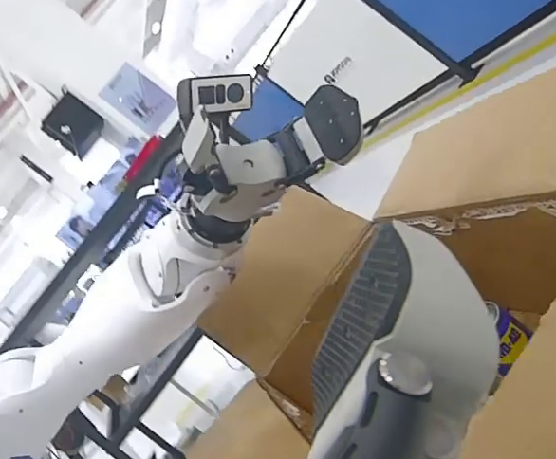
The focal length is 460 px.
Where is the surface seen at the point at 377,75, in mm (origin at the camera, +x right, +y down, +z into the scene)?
(667, -1037, 3382)

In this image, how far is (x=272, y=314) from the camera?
56.8 cm

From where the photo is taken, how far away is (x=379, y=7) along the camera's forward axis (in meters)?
2.908

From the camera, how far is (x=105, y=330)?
48.8 centimetres

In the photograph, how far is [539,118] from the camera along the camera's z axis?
0.392 m

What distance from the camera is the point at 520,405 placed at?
0.280 metres

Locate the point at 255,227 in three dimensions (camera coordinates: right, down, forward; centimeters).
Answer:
(-3.3, 0.5, 61.7)

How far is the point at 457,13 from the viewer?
273.4 cm

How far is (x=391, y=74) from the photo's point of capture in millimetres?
3324

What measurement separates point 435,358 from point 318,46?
11.719 feet

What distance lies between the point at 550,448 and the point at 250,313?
352mm

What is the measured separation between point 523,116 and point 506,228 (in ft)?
0.300

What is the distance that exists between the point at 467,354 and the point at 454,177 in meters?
0.382

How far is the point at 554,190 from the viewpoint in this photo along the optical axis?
337 millimetres

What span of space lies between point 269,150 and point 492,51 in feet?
9.567

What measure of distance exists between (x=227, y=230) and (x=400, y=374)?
1.126 feet

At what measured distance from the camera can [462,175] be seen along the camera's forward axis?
1.446ft

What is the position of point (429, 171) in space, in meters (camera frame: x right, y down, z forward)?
(0.145, -0.054, 0.503)
